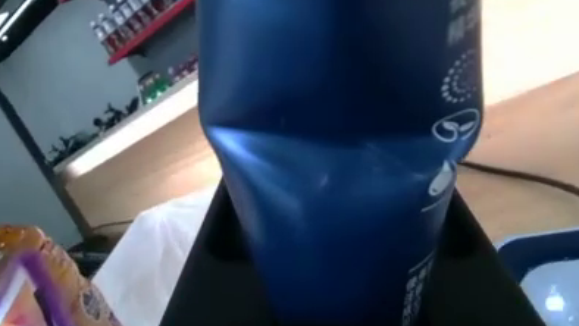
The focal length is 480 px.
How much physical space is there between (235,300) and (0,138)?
56.0cm

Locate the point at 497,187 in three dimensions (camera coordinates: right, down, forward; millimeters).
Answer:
(152, 18, 358)

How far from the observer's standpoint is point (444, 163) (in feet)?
0.18

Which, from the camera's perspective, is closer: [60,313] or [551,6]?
[60,313]

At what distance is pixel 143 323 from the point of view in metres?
0.37

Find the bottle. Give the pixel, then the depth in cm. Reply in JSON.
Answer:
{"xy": [13, 295], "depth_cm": 24.1}

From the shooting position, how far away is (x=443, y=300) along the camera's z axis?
7.5cm

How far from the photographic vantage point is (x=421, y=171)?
54mm

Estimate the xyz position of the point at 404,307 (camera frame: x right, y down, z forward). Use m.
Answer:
(0.015, 0.019, 0.066)

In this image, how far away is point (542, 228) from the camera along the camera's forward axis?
0.30 metres

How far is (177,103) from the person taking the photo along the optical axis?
17.61 inches

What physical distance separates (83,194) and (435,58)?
62.5 centimetres

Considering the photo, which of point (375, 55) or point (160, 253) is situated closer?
point (375, 55)

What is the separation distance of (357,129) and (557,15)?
405mm

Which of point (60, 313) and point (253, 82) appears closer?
point (253, 82)

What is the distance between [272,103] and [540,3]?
0.40 metres

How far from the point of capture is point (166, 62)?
231.5 cm

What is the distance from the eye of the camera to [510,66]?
0.42 m
